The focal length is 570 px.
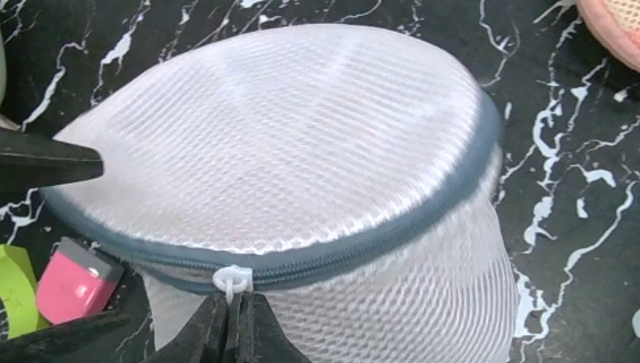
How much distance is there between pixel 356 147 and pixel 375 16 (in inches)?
8.73

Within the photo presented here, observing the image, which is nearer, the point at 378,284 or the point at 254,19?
the point at 378,284

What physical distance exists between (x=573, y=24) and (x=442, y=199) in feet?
0.773

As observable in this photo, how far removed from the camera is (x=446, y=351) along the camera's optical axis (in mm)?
182

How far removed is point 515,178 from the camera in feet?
1.118

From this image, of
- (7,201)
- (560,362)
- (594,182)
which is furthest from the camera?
(7,201)

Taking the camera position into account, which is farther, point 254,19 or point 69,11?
point 69,11

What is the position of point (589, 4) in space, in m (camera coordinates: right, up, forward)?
(0.138, 0.090, 0.320)

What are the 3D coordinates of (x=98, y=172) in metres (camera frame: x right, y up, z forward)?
(-0.063, 0.003, 0.157)

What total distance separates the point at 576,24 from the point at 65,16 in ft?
1.142

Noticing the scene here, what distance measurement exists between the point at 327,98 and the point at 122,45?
271mm

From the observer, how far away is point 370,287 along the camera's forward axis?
0.165m

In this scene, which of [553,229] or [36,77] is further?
[36,77]

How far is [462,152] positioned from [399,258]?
0.039 m

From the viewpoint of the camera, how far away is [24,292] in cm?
36.4

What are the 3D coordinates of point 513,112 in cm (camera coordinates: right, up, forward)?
(11.2, 3.9, 35.0)

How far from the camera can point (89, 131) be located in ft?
0.632

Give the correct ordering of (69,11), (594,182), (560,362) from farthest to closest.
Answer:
(69,11) > (594,182) > (560,362)

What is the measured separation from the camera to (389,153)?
0.180 metres

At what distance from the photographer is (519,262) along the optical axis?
0.329 m

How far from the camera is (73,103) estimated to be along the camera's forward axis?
406 mm

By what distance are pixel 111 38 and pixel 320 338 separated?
0.328 meters

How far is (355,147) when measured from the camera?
0.597 feet
